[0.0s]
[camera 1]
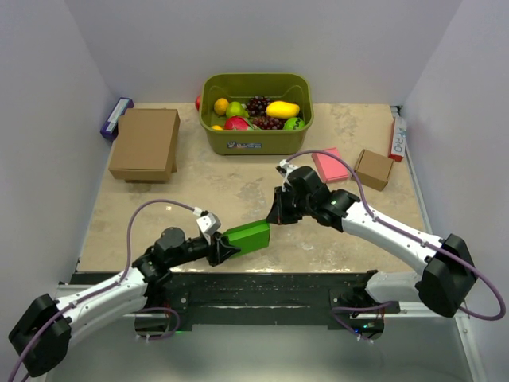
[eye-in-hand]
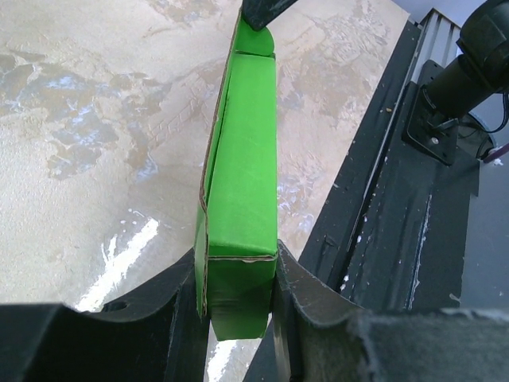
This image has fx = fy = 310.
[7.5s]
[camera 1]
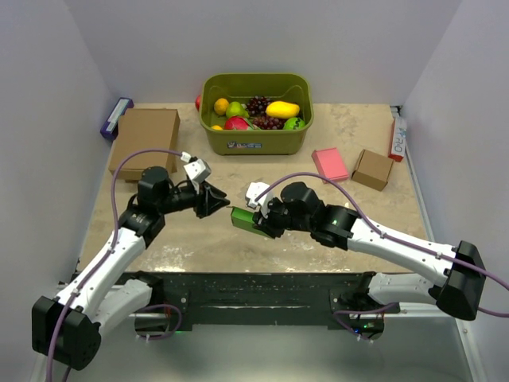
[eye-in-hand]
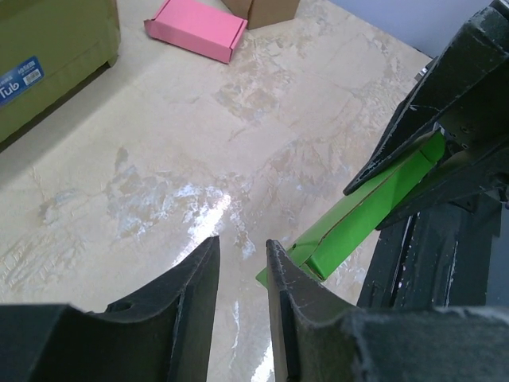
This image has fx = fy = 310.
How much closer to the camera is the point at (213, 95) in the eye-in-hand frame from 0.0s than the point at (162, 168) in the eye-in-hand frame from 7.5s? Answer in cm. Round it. 8 cm.
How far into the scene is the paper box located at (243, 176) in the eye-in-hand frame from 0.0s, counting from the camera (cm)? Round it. Roughly 11 cm.
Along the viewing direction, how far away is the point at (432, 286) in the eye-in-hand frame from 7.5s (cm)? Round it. Roughly 38 cm.
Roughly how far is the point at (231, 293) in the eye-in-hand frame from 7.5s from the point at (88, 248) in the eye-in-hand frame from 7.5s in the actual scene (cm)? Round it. Roughly 16 cm.
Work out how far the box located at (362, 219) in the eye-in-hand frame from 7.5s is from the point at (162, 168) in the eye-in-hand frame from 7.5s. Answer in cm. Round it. Roughly 27 cm.
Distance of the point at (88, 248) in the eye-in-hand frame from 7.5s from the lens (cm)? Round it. Roughly 32 cm.
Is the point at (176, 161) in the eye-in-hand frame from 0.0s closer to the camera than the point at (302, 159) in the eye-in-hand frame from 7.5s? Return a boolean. True
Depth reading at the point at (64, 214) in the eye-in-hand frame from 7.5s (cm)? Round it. Roughly 33 cm.
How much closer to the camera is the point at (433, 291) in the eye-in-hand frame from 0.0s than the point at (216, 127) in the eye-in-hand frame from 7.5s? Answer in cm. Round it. 15 cm.
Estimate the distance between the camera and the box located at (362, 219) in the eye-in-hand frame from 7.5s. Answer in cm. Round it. Roughly 18 cm.
